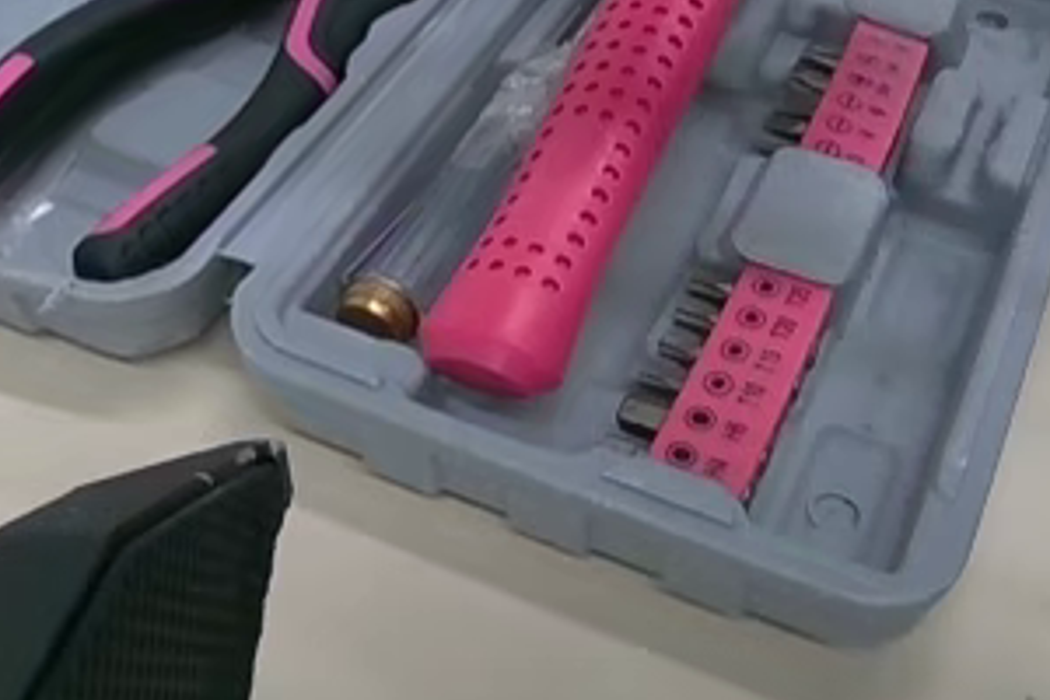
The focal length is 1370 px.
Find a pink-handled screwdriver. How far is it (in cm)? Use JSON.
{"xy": [502, 330], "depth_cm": 20.7}
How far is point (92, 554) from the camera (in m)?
0.07
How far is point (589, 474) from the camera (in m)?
0.20
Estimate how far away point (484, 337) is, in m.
0.21
